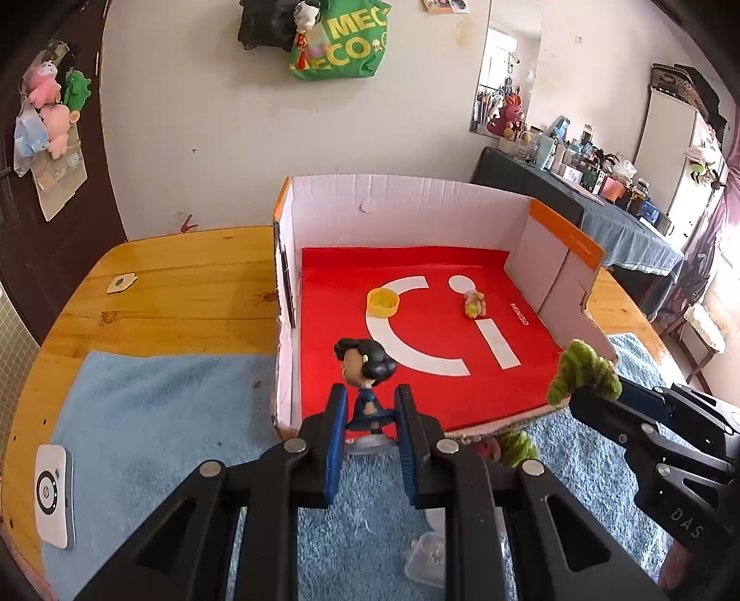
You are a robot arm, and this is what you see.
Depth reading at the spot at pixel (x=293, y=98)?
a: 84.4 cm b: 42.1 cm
a
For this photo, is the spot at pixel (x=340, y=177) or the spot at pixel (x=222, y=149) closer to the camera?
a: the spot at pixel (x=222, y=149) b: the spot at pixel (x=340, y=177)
b
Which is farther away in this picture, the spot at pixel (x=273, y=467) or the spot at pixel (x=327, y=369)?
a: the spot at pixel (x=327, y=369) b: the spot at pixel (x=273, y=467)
a
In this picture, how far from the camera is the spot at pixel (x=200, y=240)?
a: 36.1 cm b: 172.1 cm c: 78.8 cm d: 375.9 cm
a
